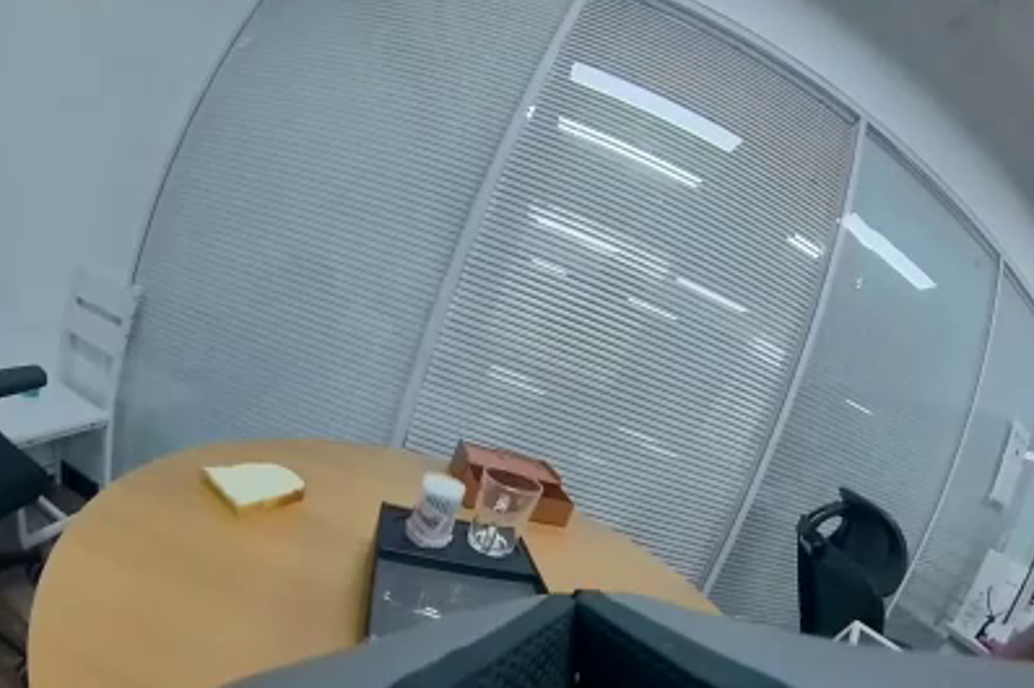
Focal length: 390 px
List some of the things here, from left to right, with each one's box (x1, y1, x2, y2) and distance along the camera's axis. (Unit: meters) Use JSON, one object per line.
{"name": "black tray", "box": [366, 504, 546, 636], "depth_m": 0.372}
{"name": "brown box", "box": [449, 441, 574, 527], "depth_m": 0.845}
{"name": "clear glass cup", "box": [468, 467, 543, 558], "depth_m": 0.459}
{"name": "black office chair", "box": [795, 488, 909, 639], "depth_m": 0.706}

